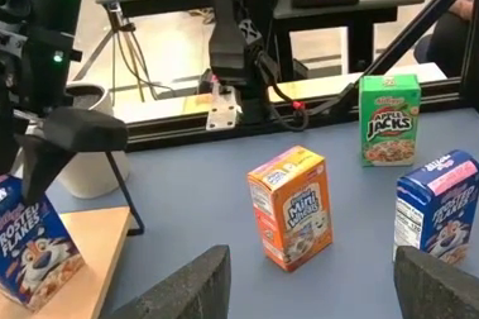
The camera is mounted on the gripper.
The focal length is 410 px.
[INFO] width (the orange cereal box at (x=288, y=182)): 8 centimeters
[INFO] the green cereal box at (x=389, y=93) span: 12 centimeters
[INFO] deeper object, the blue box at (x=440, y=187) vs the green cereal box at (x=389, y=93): the green cereal box
